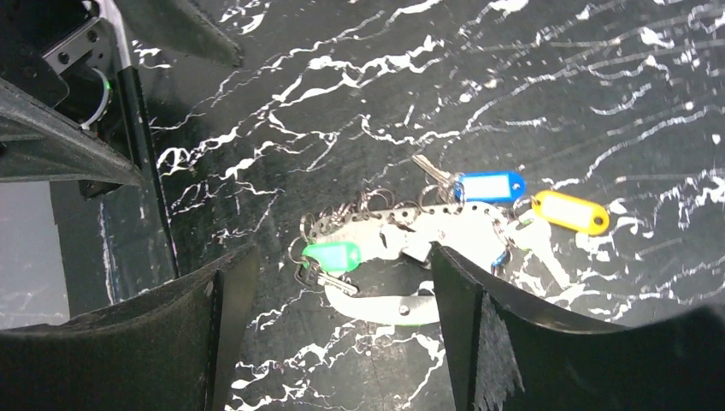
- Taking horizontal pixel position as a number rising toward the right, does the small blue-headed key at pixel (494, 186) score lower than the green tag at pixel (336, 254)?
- No
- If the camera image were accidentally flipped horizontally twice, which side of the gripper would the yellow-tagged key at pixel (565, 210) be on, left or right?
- Right
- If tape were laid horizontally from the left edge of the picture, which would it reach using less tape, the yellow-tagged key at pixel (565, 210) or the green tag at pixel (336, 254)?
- The green tag
